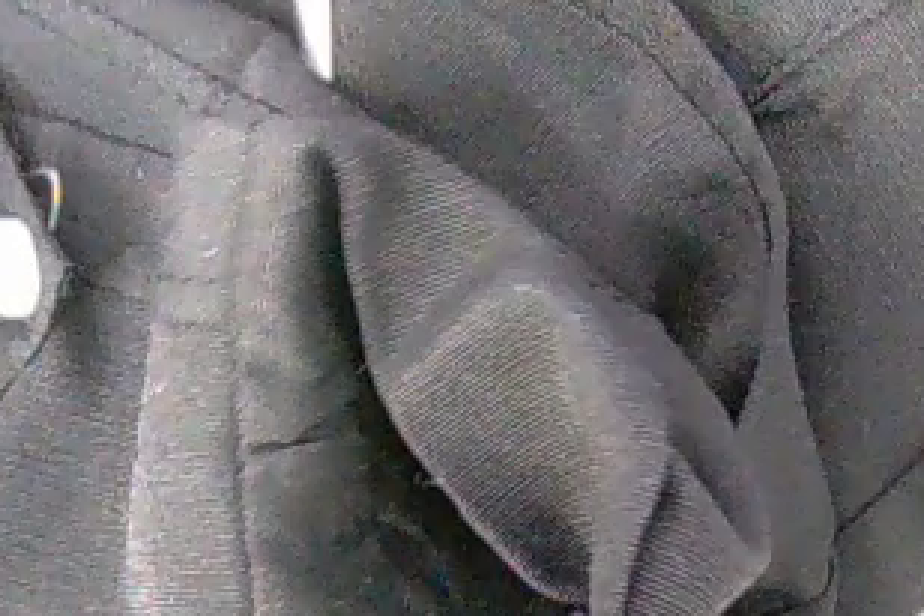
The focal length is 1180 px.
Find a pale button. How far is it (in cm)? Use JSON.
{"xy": [10, 261], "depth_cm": 17.5}
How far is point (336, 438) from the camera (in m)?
0.147
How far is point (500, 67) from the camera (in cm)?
15.4
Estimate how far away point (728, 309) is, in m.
0.147
